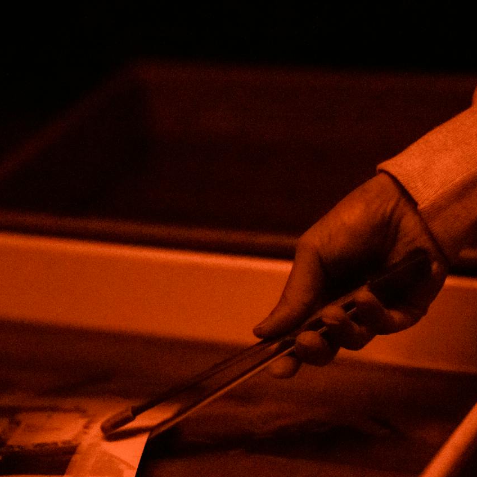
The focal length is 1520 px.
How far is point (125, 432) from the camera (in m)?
0.782
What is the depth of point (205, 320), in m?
0.883
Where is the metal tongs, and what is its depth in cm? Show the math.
Position in the image: (268, 349)
Opposite edges: (106, 436), (427, 261)
Apparent size = sqrt((427 - 106)**2 + (436 - 261)**2) = 366 px
Actual size ~ 19.0 cm
Depth = focal length * actual size / apparent size = 1520 * 19.0 / 366 = 78.9 cm
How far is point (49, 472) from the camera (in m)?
0.762
